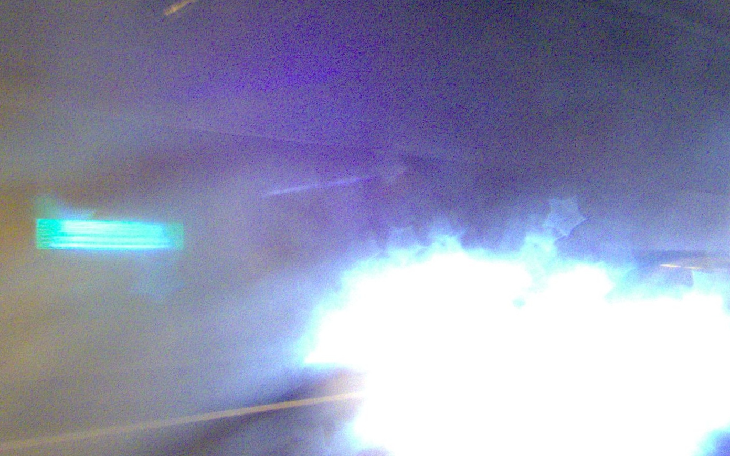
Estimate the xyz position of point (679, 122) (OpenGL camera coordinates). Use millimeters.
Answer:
(6258, 2013, -9972)

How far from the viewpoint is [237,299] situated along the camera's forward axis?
6.21 m

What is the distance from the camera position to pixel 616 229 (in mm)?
9548

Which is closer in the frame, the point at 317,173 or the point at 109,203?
the point at 109,203

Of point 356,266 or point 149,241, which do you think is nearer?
point 149,241

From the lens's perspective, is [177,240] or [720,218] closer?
[177,240]

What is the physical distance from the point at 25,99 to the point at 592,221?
28.0ft

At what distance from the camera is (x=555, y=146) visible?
868 centimetres

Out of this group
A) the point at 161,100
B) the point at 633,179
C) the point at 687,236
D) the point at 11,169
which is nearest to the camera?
the point at 11,169

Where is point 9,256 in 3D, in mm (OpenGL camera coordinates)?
(-3473, -275, -5287)

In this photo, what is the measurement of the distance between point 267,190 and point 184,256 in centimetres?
123

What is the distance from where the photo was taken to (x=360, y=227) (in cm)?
709

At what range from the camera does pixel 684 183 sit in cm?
1061

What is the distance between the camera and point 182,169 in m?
6.01

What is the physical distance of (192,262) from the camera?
606 cm

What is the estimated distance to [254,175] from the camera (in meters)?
6.42

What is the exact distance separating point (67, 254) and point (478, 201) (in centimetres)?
545

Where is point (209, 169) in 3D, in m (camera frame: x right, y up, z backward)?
(-1.79, 0.64, -6.14)

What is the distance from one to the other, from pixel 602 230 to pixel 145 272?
7.71 metres

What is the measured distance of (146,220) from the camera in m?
5.87

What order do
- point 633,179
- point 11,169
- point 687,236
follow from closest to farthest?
1. point 11,169
2. point 633,179
3. point 687,236

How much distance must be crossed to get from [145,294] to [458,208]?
175 inches

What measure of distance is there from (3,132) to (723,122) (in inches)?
488
